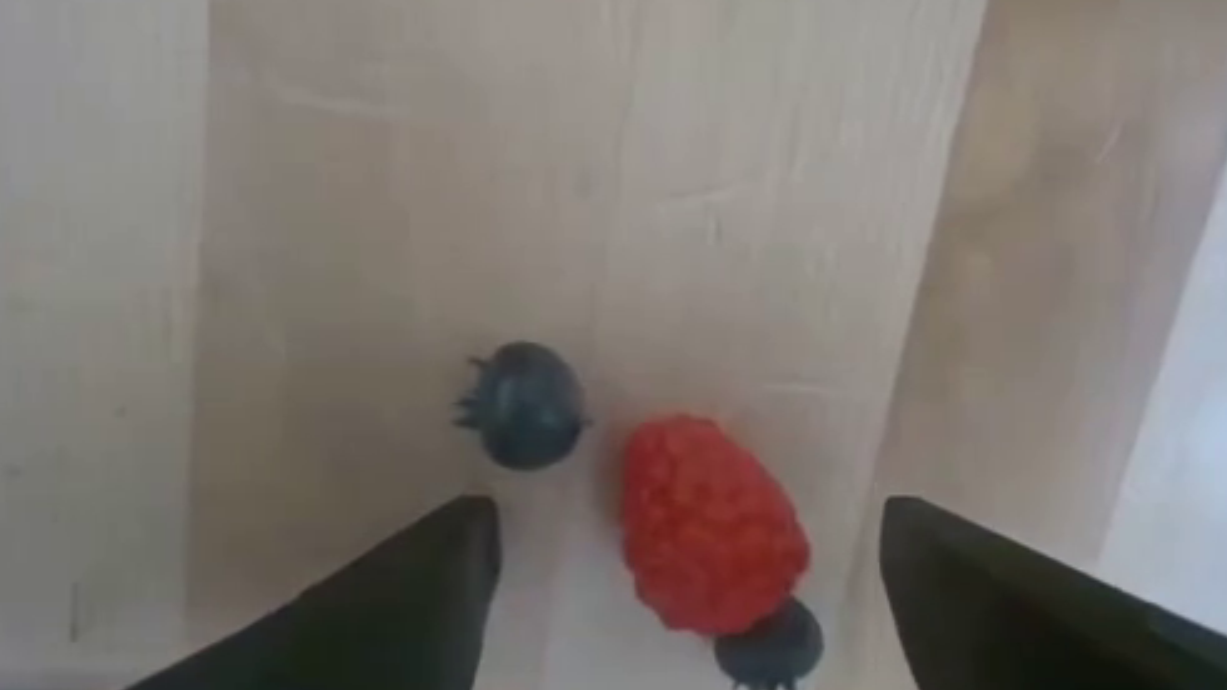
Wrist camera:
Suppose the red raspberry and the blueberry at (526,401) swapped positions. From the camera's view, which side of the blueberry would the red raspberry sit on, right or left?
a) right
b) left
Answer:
b
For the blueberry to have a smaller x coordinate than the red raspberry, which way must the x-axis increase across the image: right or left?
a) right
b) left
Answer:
a
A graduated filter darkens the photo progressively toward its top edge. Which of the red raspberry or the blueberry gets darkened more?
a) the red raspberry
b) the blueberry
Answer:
b
